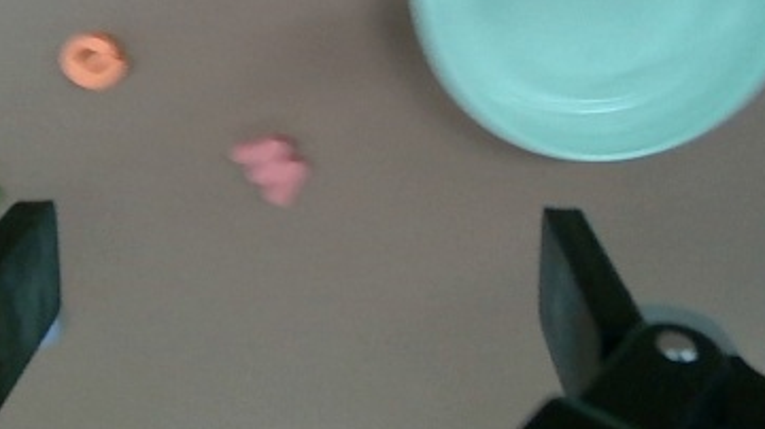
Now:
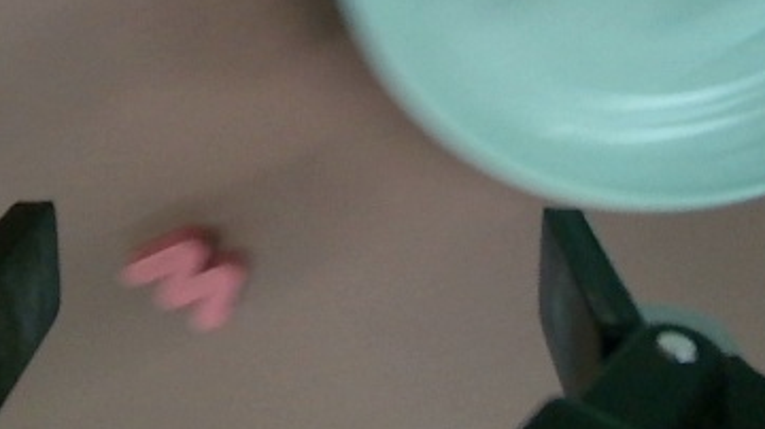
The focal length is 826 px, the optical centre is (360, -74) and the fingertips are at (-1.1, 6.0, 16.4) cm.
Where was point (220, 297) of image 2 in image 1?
[291, 181]
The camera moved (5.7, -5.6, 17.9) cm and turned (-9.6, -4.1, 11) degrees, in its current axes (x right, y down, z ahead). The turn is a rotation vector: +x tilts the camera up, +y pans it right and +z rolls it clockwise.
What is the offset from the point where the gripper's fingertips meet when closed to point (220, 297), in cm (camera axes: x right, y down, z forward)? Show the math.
Match in image 1: (291, 181)
Lens distortion: small
Without the rotation = (291, 181) rotated by (9.6, 4.1, -11) degrees = (387, 39)
Shift in y = 39 − 297 = -258 px
Pixels from centre = 39 − (-74) = 113 px
Depth = (focal length × move down − pixels from centre × move ahead) / shift = (826 × (-5.6) − 113 × 17.9) / (-258) = (-4625.6 − 2022.7) / (-258) = -6648.3 / (-258) = 25.8 cm
Right of the camera = (x − centre x) × depth / focal length = (220 − 360) × 25.8 / 826 = -4.4 cm
Down from the camera = (y − centre y) × depth / focal length = (297 − (-74)) × 25.8 / 826 = 11.6 cm
From the fingertips = (right, down, depth) − fingertips = (-4.4, 11.6, 25.8) − (-1.1, 6.0, 16.4) = (-3.3, 5.6, 9.4) cm
Between the fingers? no
